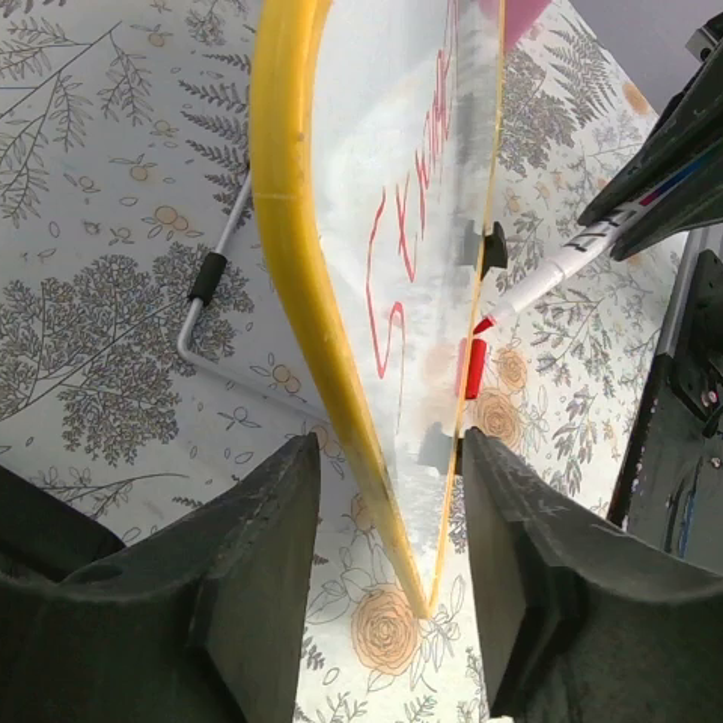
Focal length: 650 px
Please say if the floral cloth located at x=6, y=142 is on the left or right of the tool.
left
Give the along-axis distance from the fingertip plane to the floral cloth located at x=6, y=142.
approximately 0.176 meters
